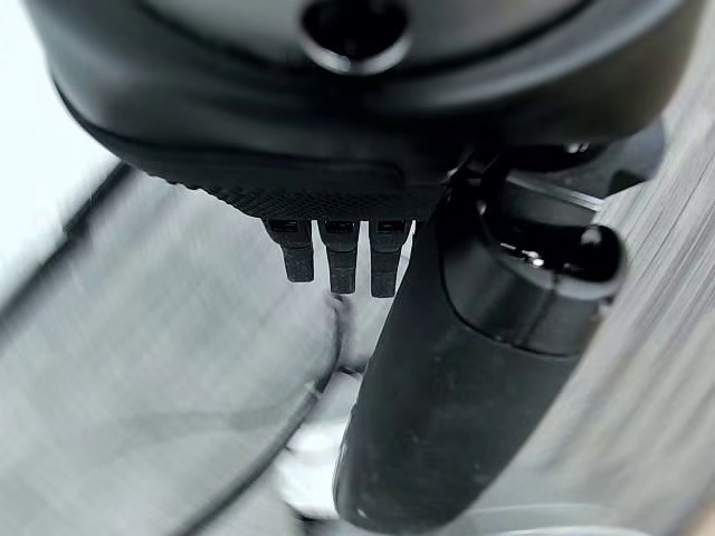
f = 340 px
Input: what depth is the surface at (412, 474) at
Report lengths in cm.
Output: 13.9
Input: Please determine how far apart the surface at (434, 317) and the surface at (431, 479) are. Report lengths in cm.
Output: 8.4
Input: From the camera's point of view, is the surface at (569, 366) or the surface at (615, 141) farther away?
Output: surface at (569, 366)
Input: How far is the surface at (615, 141) to the surface at (324, 182)? Report lengths in cm.
Output: 5.9
Input: Where along the depth axis is the surface at (324, 182), counting from the camera? Report lengths in cm.
Output: 6.4
Input: Tell me the distance between the camera and the surface at (434, 317). Report lengths in cm.
Output: 9.3
Input: Please compare the surface at (431, 479) and the surface at (525, 172) and say which is nearer to the camera.
Output: surface at (525, 172)
Input: Can you measure the surface at (412, 474) to the surface at (569, 366)? Report lengths in cm.
Output: 8.3
